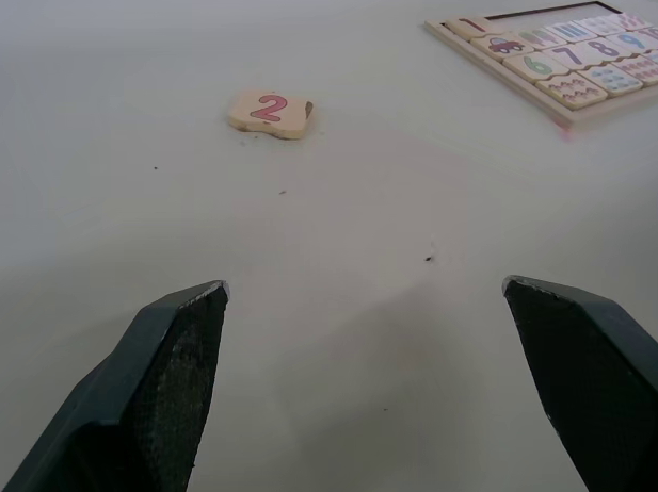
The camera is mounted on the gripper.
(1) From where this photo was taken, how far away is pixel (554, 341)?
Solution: 3.2 in.
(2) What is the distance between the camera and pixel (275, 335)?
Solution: 4.6 in.
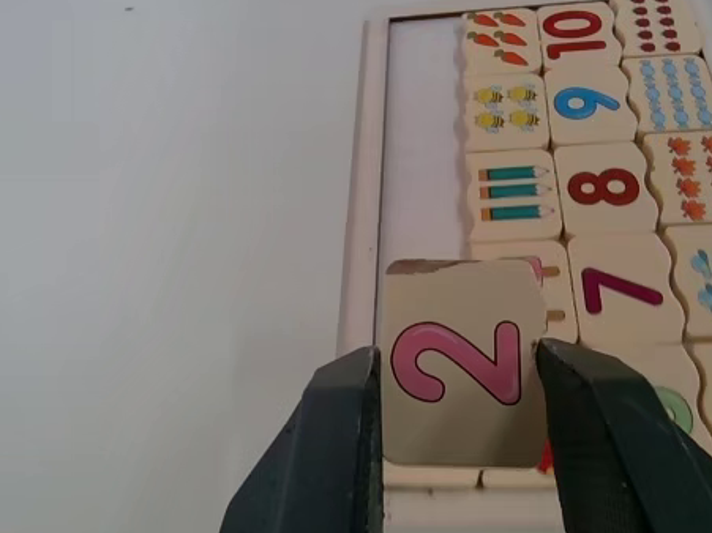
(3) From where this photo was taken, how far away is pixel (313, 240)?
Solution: 7.9 in.
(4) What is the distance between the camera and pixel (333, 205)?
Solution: 8.1 in.
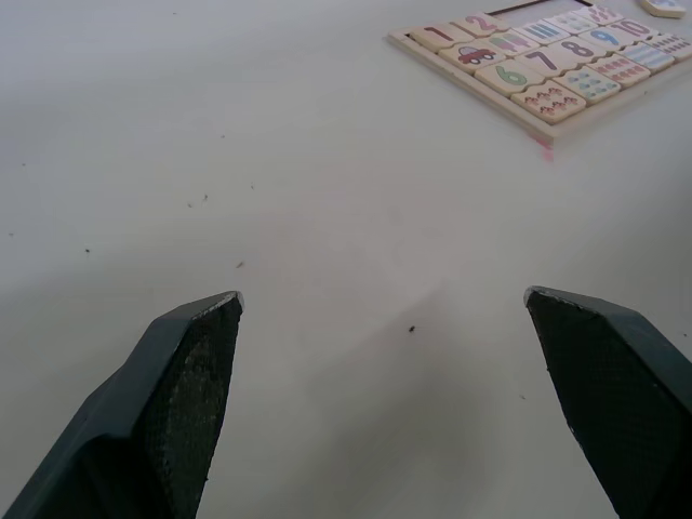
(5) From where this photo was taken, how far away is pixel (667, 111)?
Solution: 9.2 in.
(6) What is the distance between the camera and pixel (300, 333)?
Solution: 4.9 in.
